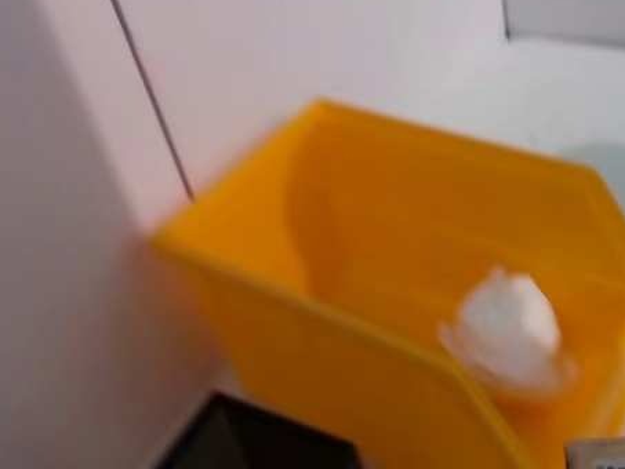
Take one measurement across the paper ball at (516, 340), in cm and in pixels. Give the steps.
Actual size ≈ 6.5 cm
Opposite edges: (468, 292), (561, 385)
Apparent size = √((561 - 468)² + (385 - 292)²) = 132 px
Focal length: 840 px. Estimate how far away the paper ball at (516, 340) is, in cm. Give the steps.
Depth = focal length × actual size / apparent size = 840 × 6.5 / 132 = 41.4 cm
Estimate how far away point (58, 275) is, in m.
0.397
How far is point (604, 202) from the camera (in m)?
0.410
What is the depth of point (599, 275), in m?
0.432
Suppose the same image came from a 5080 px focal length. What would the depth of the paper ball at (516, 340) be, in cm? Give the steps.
Depth = focal length × actual size / apparent size = 5080 × 6.5 / 132 = 250.2 cm
